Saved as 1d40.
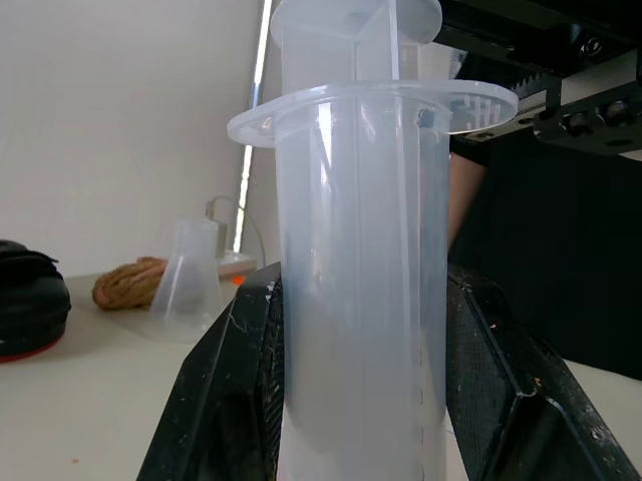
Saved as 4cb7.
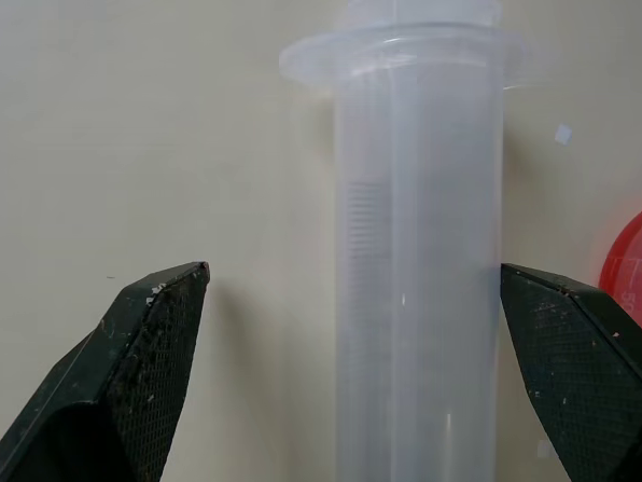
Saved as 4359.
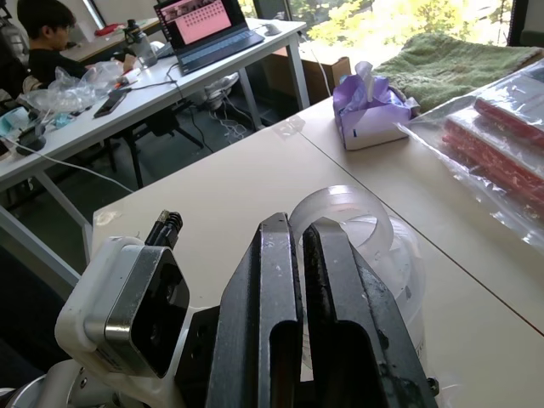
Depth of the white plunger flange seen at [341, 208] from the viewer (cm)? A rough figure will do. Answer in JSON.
{"estimate_cm": 10}
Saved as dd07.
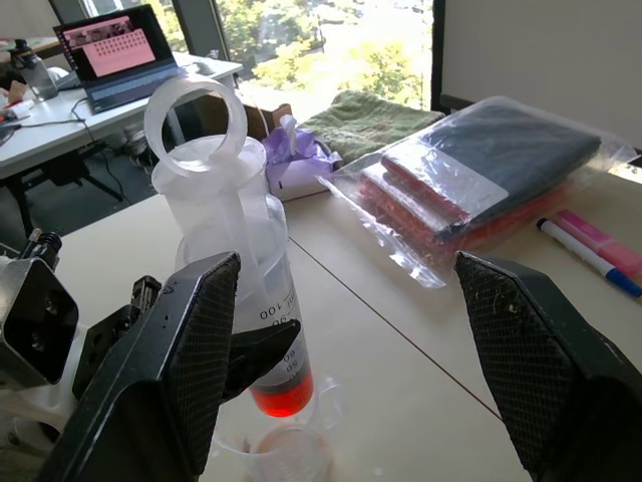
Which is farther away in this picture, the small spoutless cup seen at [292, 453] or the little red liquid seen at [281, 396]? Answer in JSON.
{"estimate": "small spoutless cup"}
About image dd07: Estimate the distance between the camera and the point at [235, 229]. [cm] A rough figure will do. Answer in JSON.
{"estimate_cm": 14}
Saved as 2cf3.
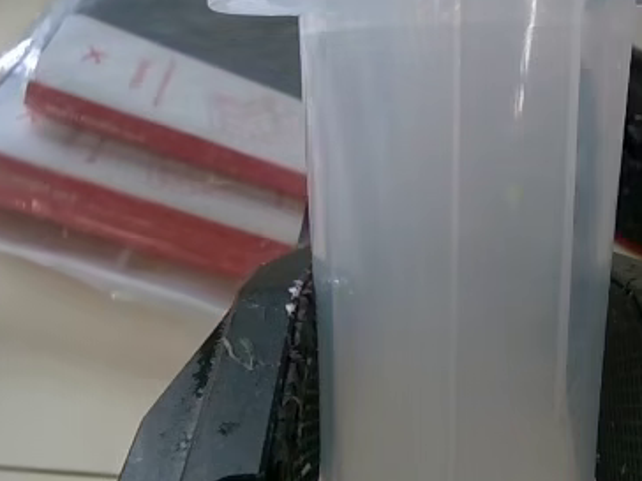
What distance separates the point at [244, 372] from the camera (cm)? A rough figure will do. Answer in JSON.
{"estimate_cm": 7}
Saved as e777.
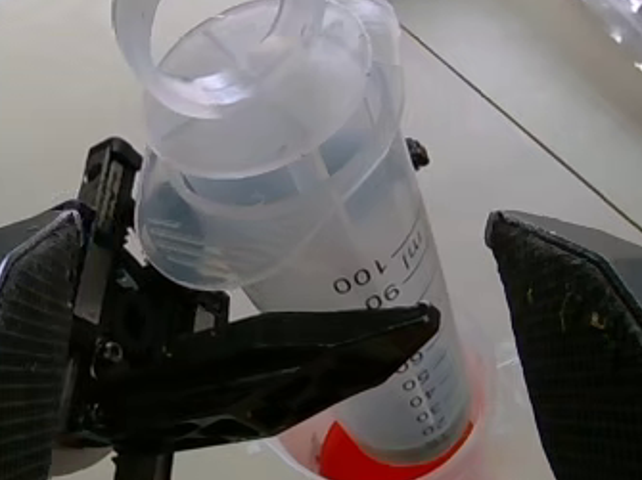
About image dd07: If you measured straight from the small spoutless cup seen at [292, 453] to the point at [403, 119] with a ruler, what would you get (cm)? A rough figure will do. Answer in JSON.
{"estimate_cm": 55}
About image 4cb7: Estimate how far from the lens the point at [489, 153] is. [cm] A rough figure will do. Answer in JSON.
{"estimate_cm": 9}
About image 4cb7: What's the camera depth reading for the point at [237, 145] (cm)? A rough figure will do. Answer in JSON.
{"estimate_cm": 11}
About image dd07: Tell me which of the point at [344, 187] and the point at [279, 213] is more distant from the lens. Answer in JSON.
{"estimate": "point at [344, 187]"}
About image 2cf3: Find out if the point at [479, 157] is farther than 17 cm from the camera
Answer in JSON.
{"estimate": false}
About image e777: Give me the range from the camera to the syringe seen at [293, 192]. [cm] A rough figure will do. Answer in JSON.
{"estimate_cm": 13}
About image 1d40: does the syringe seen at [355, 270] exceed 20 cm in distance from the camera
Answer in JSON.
{"estimate": false}
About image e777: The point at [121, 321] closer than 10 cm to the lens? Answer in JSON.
{"estimate": false}
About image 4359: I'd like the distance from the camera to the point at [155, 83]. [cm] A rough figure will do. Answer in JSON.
{"estimate_cm": 121}
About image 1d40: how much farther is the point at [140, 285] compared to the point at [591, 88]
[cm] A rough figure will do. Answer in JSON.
{"estimate_cm": 37}
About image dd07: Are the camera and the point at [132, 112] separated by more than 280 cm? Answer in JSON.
{"estimate": false}
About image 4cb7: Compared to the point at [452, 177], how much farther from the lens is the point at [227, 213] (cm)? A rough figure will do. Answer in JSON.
{"estimate_cm": 2}
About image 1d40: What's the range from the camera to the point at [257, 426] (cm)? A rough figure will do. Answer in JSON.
{"estimate_cm": 6}
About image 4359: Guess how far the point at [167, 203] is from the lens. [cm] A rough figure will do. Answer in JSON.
{"estimate_cm": 54}
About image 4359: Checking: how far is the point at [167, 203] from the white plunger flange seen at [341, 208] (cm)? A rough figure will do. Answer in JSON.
{"estimate_cm": 47}
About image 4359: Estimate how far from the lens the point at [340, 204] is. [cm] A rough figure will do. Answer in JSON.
{"estimate_cm": 10}
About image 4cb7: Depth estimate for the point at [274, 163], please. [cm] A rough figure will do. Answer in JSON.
{"estimate_cm": 11}
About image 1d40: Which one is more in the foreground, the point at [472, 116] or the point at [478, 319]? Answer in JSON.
{"estimate": "point at [478, 319]"}
